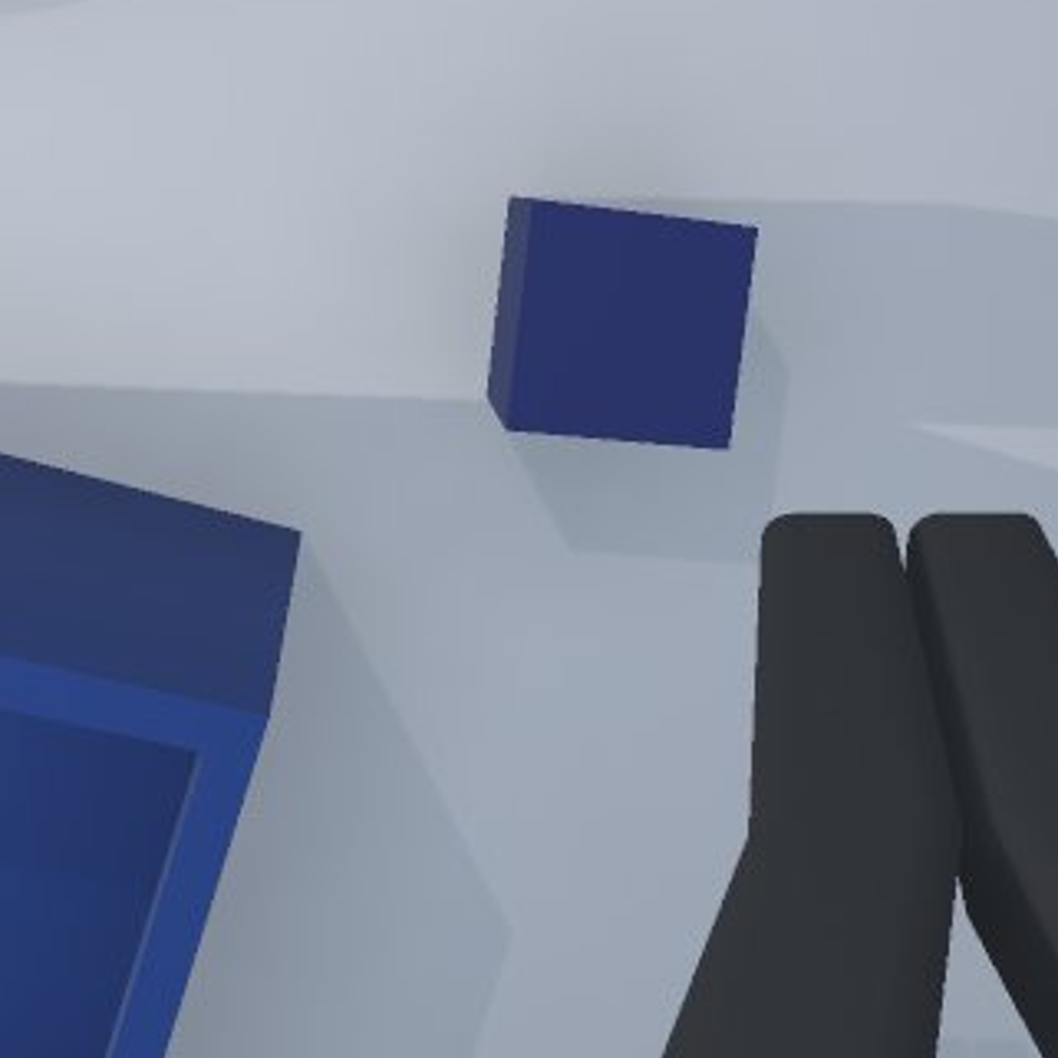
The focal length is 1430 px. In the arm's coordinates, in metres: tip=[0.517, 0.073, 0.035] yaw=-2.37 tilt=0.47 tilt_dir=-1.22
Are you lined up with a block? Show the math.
Block: pixel (621, 324)
Spot straight below the gripper: (600, 354)
Gap right in the image ≈ 0.003 m
Gap up in the image ≈ 0.004 m
Image right, in the arm's axes = (cos(yaw), sin(yaw)) = (cos(-2.37), sin(-2.37)) = (-0.717, -0.697)
Image up, in the arm's axes = (-sin(yaw), cos(yaw)) = (0.697, -0.717)
Move = gap right · image right + gap up · image up = 0.003 · (-0.717, -0.697) + 0.004 · (0.697, -0.717) = (0.001, -0.005) m
New position = tip + move = (0.517, 0.073) + (0.001, -0.005) = (0.518, 0.068) m
Distance to move = √(0.001² + (-0.005)²) = 0.005 m
Lined up (within 0.02 m)? 0.005 < 0.02, so yes
